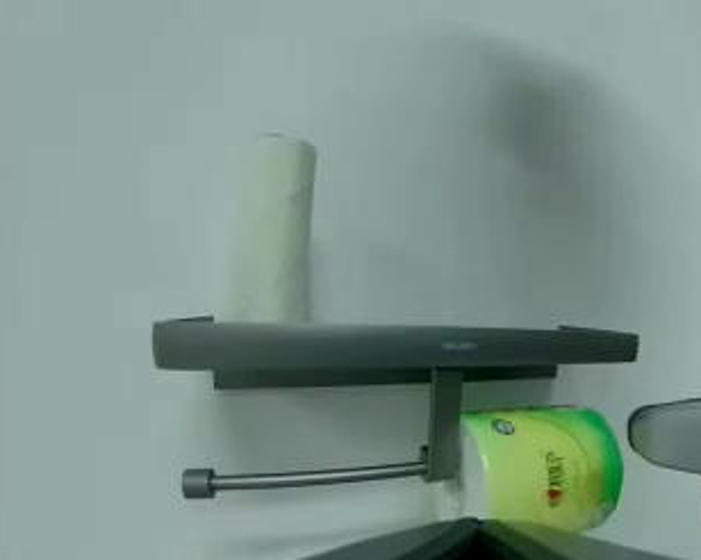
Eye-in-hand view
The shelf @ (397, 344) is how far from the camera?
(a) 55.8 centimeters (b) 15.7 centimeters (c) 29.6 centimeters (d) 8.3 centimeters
b
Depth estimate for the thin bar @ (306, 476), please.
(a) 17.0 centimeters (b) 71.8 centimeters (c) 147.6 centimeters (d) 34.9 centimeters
a
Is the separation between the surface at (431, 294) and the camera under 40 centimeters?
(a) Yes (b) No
a
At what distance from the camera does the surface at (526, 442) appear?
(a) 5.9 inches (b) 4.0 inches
a
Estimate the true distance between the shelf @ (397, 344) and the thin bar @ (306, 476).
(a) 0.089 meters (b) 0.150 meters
a
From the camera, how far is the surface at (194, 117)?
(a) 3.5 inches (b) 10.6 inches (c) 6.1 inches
b
